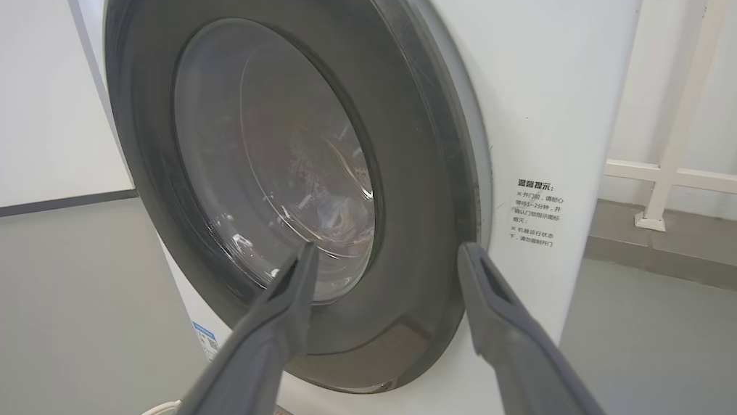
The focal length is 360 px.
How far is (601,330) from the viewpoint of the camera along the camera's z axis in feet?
2.25

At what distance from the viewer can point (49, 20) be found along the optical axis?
1119 millimetres

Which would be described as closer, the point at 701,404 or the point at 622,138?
the point at 701,404

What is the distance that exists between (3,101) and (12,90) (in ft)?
0.18

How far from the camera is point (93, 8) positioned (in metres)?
0.38

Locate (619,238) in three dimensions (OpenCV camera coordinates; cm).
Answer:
(59.8, 7.4, 82.2)

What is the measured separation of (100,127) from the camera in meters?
1.28

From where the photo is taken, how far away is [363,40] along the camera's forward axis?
0.21 m

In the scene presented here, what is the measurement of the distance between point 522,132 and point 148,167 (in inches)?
16.70

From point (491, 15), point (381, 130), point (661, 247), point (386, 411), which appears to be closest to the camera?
point (491, 15)

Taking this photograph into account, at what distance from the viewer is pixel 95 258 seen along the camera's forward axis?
40.89 inches

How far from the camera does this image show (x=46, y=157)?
4.225ft

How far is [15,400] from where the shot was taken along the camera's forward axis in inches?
24.63

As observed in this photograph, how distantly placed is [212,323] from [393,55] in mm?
539

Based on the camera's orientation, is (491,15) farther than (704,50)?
No

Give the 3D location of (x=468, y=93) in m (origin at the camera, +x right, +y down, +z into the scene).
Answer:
(0.061, -0.069, 0.211)

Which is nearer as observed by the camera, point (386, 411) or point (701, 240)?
point (386, 411)

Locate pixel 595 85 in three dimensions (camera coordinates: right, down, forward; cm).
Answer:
(11.9, -6.3, 17.7)

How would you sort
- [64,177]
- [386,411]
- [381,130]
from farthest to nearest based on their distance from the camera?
[64,177], [386,411], [381,130]

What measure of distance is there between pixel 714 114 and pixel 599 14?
86.8cm

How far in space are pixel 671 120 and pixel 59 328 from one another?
1.45 m

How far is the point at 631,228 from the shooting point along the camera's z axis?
0.84m

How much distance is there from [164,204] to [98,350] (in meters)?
0.50
